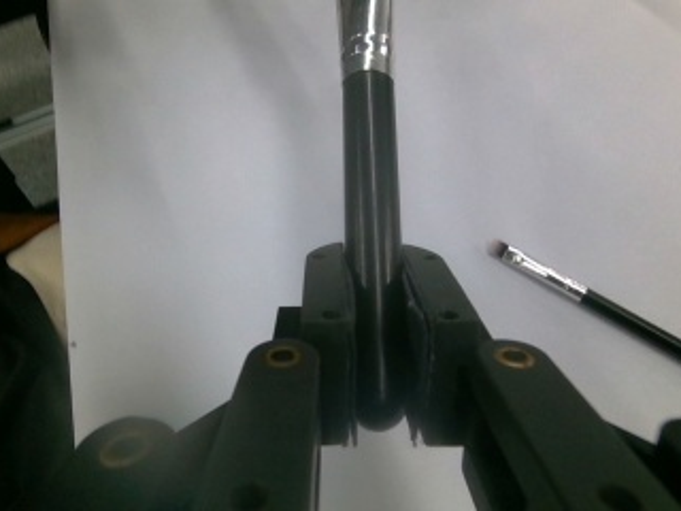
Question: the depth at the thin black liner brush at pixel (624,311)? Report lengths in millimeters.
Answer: 161

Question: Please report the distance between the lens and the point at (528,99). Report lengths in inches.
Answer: 8.4

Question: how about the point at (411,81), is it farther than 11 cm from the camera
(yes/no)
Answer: yes

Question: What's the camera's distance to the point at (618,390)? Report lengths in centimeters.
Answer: 15.3

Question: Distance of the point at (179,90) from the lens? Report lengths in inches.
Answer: 9.6

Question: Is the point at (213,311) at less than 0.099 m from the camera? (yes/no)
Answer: no

